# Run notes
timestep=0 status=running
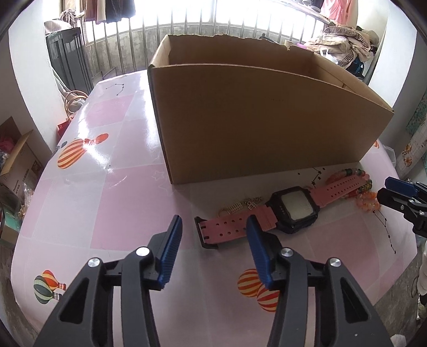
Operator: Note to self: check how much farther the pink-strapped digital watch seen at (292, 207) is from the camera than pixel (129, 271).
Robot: approx. 7.8 cm
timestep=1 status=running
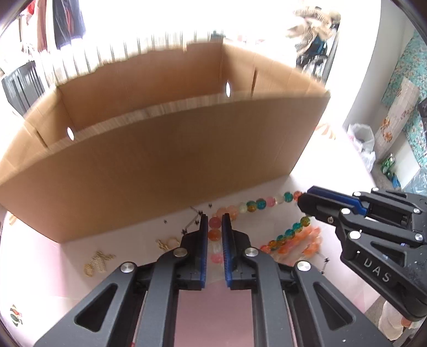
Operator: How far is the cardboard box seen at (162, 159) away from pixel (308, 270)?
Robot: approx. 9.6 cm
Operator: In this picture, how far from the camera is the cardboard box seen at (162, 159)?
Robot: approx. 9.5 cm
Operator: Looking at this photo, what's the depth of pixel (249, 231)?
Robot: approx. 14.6 cm
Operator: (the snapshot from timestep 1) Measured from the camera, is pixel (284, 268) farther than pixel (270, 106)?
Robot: no
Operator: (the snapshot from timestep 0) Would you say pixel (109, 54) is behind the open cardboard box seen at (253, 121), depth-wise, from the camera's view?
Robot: yes
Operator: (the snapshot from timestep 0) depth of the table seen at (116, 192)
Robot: approx. 15.4 cm
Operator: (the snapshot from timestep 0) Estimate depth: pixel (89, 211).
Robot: approx. 13.7 cm
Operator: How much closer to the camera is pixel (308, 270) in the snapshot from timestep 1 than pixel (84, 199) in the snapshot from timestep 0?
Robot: 8.6 cm
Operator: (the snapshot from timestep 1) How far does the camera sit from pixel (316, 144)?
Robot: approx. 22.8 cm
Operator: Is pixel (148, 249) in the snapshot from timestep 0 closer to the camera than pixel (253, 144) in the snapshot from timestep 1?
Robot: yes
